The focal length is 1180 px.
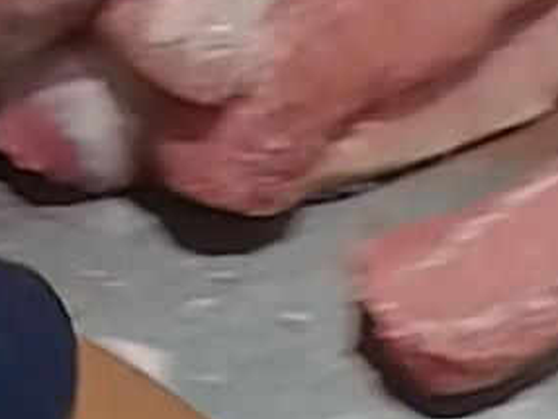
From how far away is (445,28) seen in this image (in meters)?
0.831

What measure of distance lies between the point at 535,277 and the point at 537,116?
19.0 centimetres

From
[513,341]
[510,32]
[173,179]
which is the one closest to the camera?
[513,341]

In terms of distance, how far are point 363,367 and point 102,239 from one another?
20.9 cm

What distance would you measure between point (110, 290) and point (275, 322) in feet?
0.376

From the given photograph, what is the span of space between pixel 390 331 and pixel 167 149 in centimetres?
19.3

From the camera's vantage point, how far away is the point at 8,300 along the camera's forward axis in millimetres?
440

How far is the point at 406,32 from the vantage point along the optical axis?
2.687 feet

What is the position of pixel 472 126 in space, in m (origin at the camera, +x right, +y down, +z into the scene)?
(0.143, -0.062, 0.874)

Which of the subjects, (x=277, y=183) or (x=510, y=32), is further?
(x=510, y=32)

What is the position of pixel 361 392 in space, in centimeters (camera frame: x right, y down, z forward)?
(5.1, 11.4, 73.2)

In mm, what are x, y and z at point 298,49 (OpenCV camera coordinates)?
(13, -104, 777)

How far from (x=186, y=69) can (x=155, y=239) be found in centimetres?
13.1

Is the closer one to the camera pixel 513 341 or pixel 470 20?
pixel 513 341

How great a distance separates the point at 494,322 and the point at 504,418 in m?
0.063

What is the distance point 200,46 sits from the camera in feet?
2.483

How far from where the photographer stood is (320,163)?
2.661ft

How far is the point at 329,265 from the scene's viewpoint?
0.791 m

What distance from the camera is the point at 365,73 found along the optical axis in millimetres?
804

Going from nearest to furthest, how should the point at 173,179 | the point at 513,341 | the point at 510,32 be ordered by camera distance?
the point at 513,341, the point at 173,179, the point at 510,32

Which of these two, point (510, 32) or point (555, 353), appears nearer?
point (555, 353)

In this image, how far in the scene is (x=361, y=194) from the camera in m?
0.843

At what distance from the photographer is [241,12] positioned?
0.760 meters
